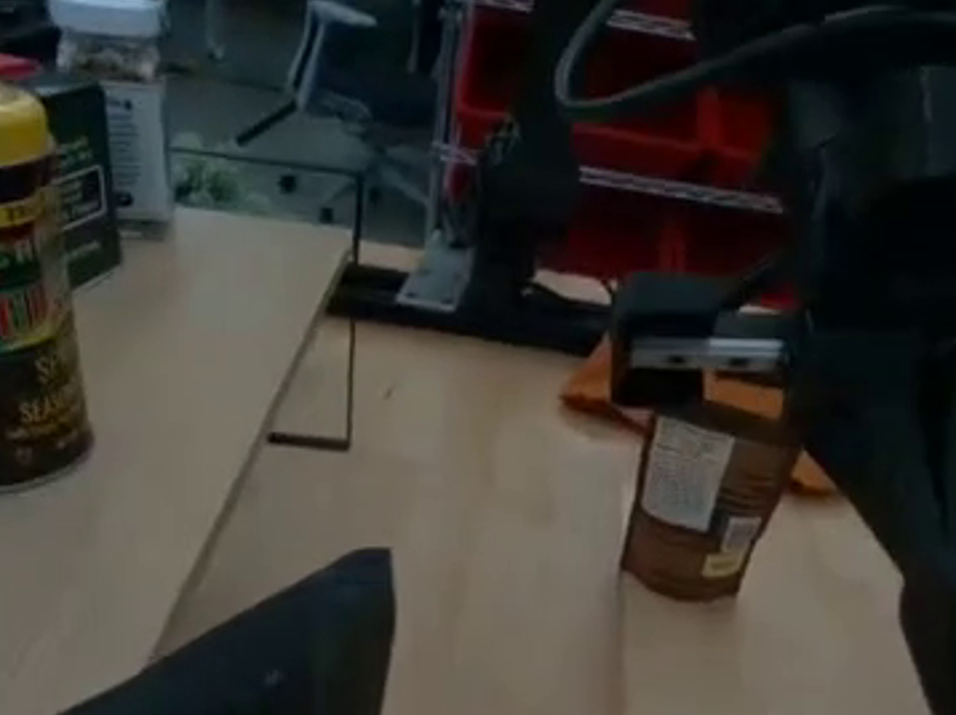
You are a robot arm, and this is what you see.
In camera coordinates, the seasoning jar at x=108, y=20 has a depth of 376 mm.
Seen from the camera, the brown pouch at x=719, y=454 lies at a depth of 444 mm.
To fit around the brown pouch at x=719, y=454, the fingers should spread 73 mm.
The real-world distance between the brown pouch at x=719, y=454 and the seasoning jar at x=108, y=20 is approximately 345 mm.
